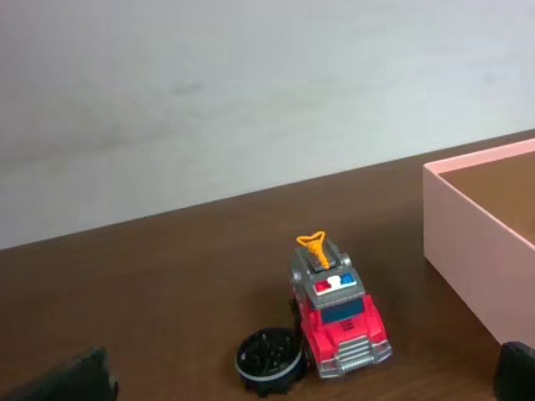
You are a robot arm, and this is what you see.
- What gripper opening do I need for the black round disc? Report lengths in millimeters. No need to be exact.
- Approximately 51 mm.
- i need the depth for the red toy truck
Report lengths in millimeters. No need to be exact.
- Approximately 285 mm.
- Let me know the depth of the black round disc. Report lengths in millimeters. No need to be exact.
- Approximately 303 mm.
